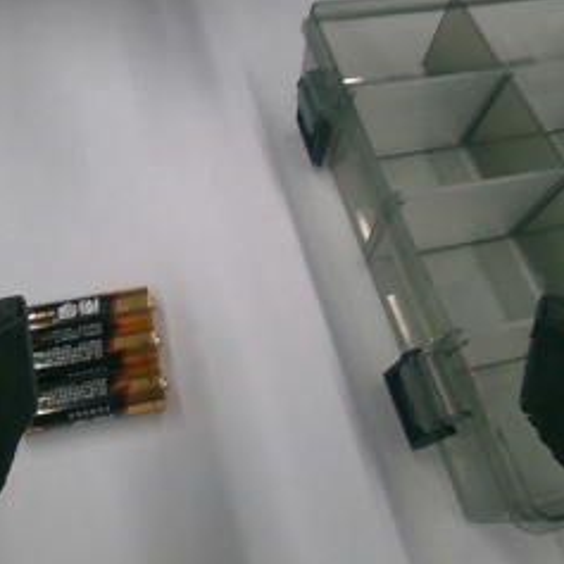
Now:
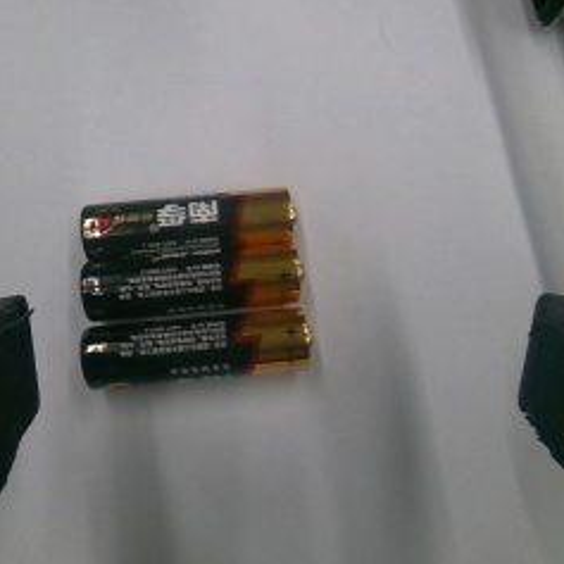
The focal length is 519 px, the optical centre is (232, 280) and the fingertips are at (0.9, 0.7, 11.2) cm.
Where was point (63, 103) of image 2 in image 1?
out of view
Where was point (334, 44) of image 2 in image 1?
[182, 187]
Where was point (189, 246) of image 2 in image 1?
[80, 330]
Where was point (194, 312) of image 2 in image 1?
[86, 375]
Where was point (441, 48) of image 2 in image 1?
[255, 185]
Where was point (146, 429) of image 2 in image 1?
[53, 464]
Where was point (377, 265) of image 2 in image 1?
[215, 332]
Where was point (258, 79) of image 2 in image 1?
[129, 215]
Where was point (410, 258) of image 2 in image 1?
[238, 325]
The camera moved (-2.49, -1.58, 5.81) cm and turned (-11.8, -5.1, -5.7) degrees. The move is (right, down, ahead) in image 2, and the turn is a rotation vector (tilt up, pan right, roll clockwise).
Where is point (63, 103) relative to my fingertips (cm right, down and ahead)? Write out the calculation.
Match in image 1: out of view, so can't triangulate
Estimated depth ≈ 14.3 cm
Right of the camera = (x − centre x) × depth ÷ focal length = (63 − 232) × 14.3 ÷ 519 = -4.7 cm
Down from the camera = (y − centre y) × depth ÷ focal length = (103 − 280) × 14.3 ÷ 519 = -4.9 cm
From the fingertips = (right, down, depth) − fingertips = (-4.7, -4.9, 14.3) − (0.9, 0.7, 11.2) = (-5.6, -5.6, 3.1) cm
Would closing now pinch that exact spot? no
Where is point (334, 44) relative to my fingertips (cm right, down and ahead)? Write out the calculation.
Match in image 1: (182, 187)
Lens distortion: small
With the camera's turn undone = (182, 187) rotated by (11.8, 5.1, 5.7) degrees = (242, 69)
Parallax in x = 242 − 334 = -92 px
Pixels from centre = 242 − 232 = 10 px
Depth = (focal length × move right − pixels from centre × move ahead) ÷ parallax = (519 × (-2.49) − 10 × 5.81) ÷ (-92) = (-1292.31 − 58.1) ÷ (-92) = -1350.41 ÷ (-92) = 14.7 cm
Right of the camera = (x − centre x) × depth ÷ focal length = (334 − 232) × 14.7 ÷ 519 = 2.9 cm
Down from the camera = (y − centre y) × depth ÷ focal length = (44 − 280) × 14.7 ÷ 519 = -6.7 cm
From the fingertips = (right, down, depth) − fingertips = (2.9, -6.7, 14.7) − (0.9, 0.7, 11.2) = (2.0, -7.4, 3.5) cm
Would closing now pinch that exact spot? no
